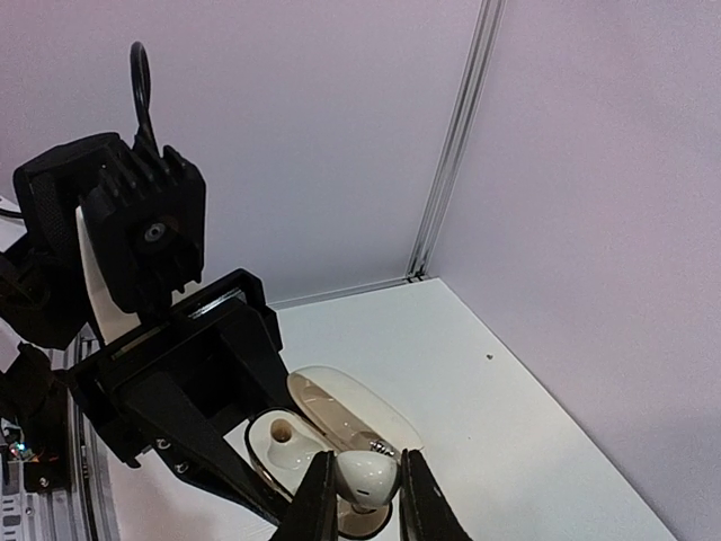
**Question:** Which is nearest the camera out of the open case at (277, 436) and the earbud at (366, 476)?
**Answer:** The earbud.

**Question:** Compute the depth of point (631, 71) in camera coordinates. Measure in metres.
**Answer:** About 0.403 metres.

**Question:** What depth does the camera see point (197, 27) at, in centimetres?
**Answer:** About 40.3 centimetres.

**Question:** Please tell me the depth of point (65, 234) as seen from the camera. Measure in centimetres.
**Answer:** About 15.7 centimetres.

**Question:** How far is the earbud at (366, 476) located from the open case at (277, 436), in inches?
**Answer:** About 1.5 inches.

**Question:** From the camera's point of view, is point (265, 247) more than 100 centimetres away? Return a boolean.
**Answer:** False

